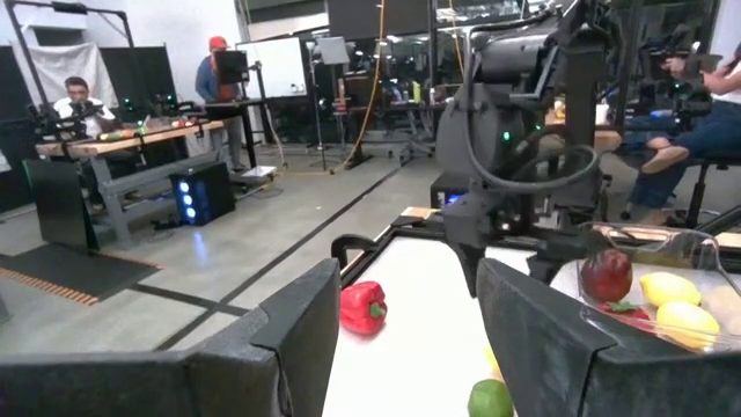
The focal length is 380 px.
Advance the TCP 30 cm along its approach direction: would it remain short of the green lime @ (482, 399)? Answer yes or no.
No.

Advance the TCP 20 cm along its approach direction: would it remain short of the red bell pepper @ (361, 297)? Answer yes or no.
Yes.

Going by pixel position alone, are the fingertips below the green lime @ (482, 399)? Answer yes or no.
No.

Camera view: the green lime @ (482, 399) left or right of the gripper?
right

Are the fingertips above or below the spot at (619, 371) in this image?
Above.

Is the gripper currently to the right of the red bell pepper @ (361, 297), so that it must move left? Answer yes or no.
Yes.

